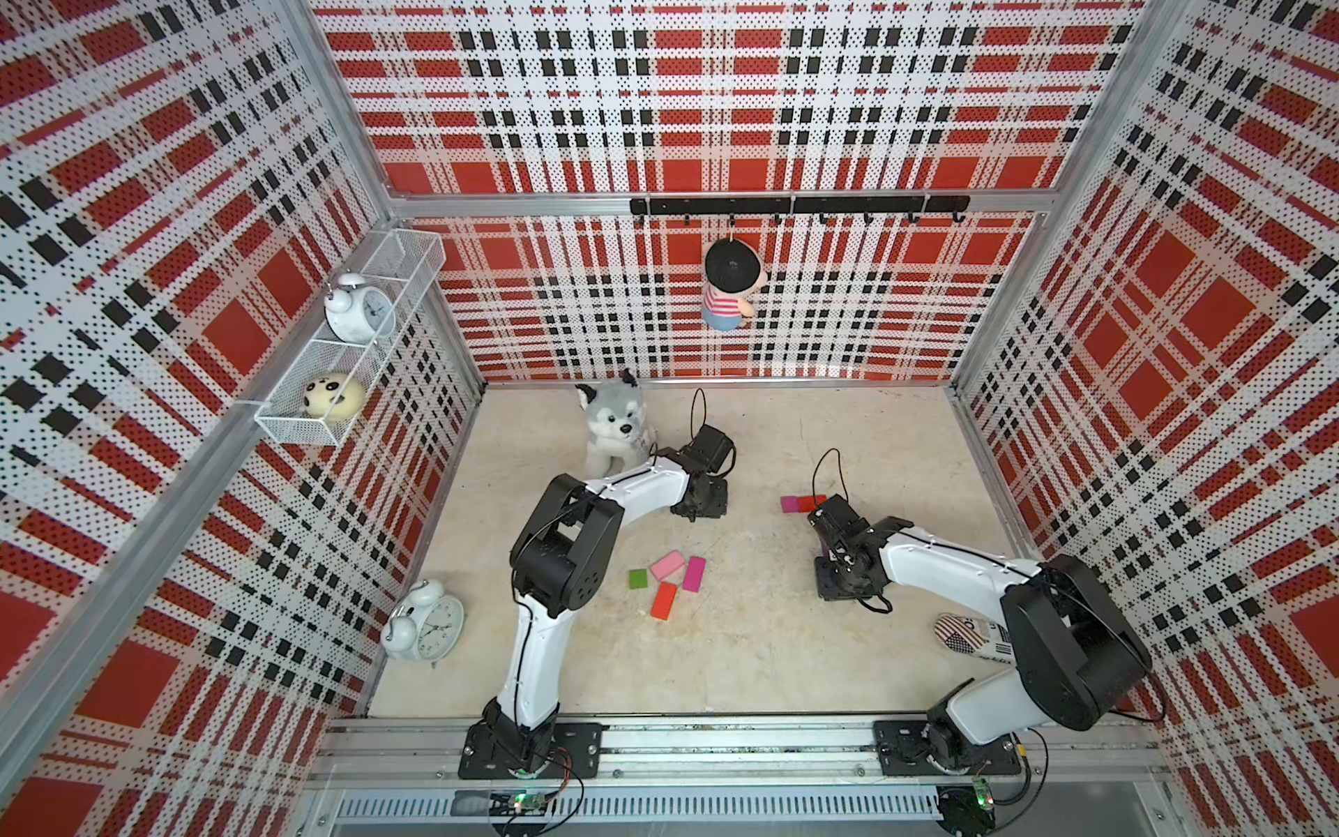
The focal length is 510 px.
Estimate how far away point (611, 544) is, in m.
0.57
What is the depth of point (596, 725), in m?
0.78
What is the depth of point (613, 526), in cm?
54.7
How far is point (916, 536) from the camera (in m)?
0.61
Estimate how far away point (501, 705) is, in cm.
64.4
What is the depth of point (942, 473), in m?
1.07
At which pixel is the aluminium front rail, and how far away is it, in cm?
(828, 778), 73.3 cm
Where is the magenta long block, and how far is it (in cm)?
(694, 572), 93.4 cm
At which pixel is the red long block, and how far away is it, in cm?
(666, 594), 90.1 cm
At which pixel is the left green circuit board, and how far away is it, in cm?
(526, 802), 70.4 cm
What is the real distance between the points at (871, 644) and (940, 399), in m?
0.63
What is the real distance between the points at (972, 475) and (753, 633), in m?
0.58
